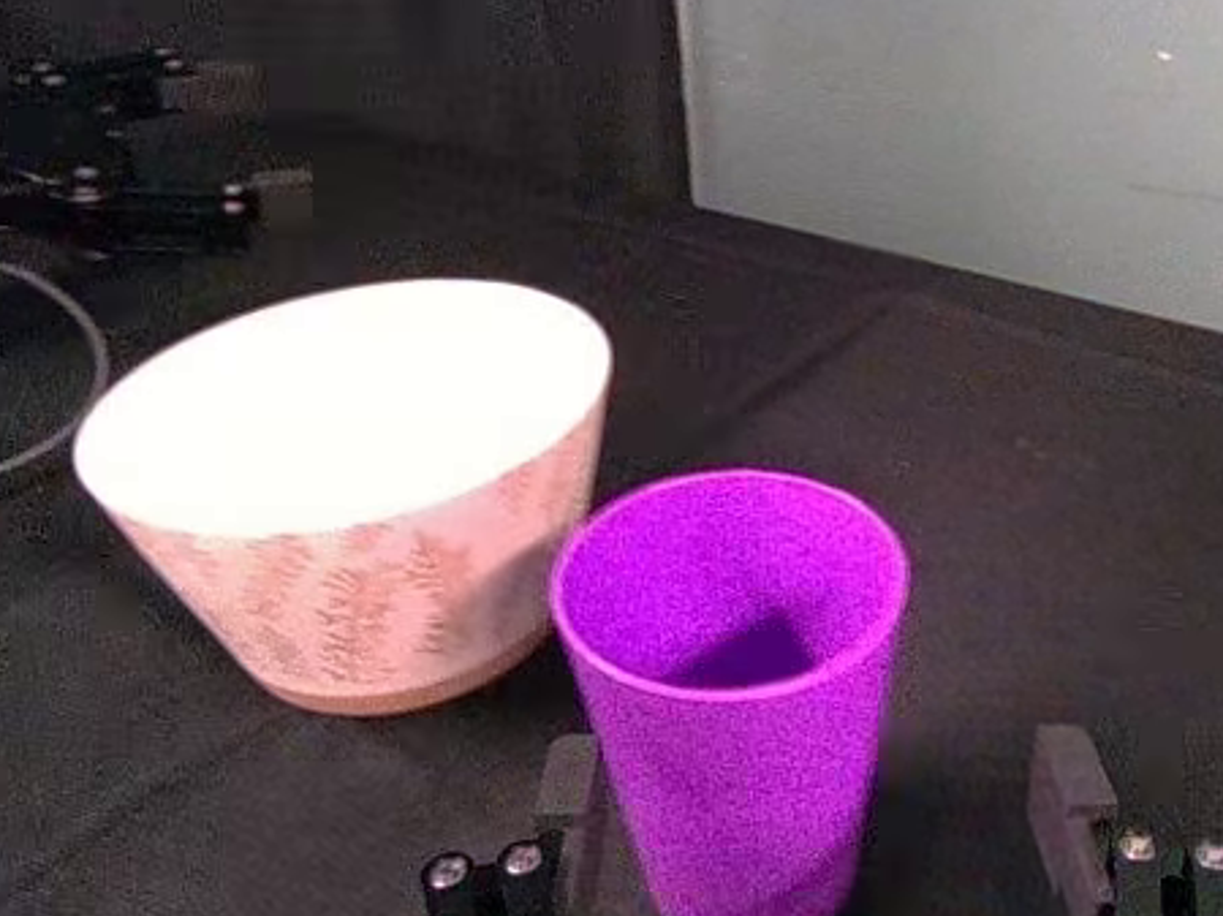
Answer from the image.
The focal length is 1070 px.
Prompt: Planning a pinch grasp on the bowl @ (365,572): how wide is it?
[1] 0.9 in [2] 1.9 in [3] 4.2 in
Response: 3

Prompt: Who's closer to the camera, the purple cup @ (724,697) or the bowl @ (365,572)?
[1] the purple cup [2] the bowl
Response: 1

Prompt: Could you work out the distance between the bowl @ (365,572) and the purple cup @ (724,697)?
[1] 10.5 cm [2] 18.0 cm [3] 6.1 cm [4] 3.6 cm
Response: 1

